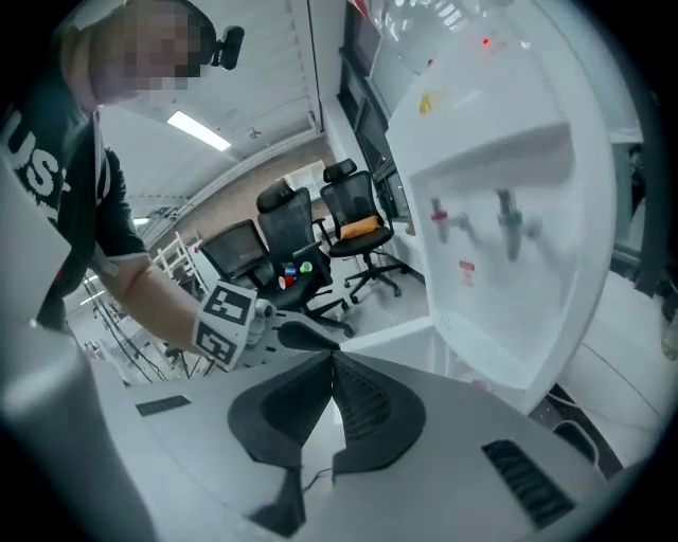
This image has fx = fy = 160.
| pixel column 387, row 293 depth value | 1.32 meters. |
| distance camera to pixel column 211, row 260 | 1.09 meters. |
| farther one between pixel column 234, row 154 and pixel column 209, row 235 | Pixel column 209, row 235. |
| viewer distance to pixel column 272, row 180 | 3.04 meters. |
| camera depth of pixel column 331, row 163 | 2.96 meters. |
